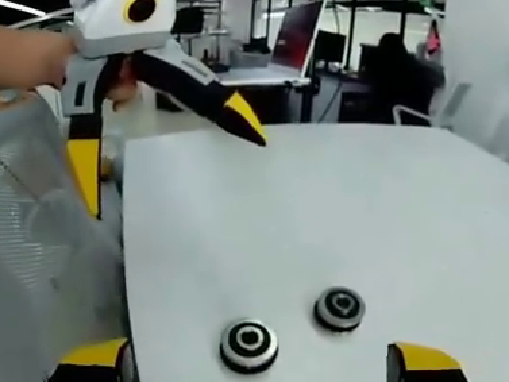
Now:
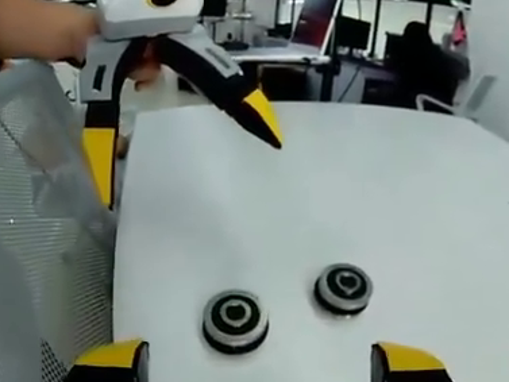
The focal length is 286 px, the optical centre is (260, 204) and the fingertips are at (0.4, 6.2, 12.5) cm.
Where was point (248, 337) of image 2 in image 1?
[261, 358]
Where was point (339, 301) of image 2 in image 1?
[337, 320]
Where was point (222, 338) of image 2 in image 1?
[238, 360]
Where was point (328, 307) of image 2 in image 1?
[327, 325]
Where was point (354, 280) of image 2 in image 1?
[348, 301]
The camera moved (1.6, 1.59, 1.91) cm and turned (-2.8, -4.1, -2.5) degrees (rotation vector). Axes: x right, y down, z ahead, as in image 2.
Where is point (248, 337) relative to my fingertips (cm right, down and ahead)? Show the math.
Match in image 1: (261, 358)
Lens distortion: noticeable, but triangulation still works here
Without the rotation = (261, 358) rotated by (2.8, 4.1, 2.5) degrees = (275, 341)
Parallax in x = 275 - 248 = 27 px
Pixels from centre = 275 - 260 = 15 px
Depth = (focal length * move right - pixels from centre * move ahead) / parallax = (286 * 1.6 - 15 * 1.91) / 27 = (457.6 - 28.65) / 27 = 428.95 / 27 = 15.9 cm
Right of the camera ~ -0.7 cm
Down from the camera ~ 8.0 cm
Offset = (right, down, depth) - fingertips = (-0.7, 8.0, 15.9) - (0.4, 6.2, 12.5) = (-1.1, 1.8, 3.4) cm
Between the fingers? no
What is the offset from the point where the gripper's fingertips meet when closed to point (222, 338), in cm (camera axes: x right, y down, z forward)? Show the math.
Match in image 1: (238, 360)
Lens distortion: noticeable, but triangulation still works here
Without the rotation = (238, 360) rotated by (2.8, 4.1, 2.5) degrees = (253, 341)
Parallax in x = 253 - 222 = 31 px
Pixels from centre = 253 - 260 = -7 px
Depth = (focal length * move right - pixels from centre * move ahead) / parallax = (286 * 1.6 - (-7) * 1.91) / 31 = (457.6 - (-13.37)) / 31 = 470.97 / 31 = 15.2 cm
Right of the camera ~ -2.2 cm
Down from the camera ~ 7.7 cm
Offset = (right, down, depth) - fingertips = (-2.2, 7.7, 15.2) - (0.4, 6.2, 12.5) = (-2.6, 1.5, 2.7) cm
Between the fingers? no
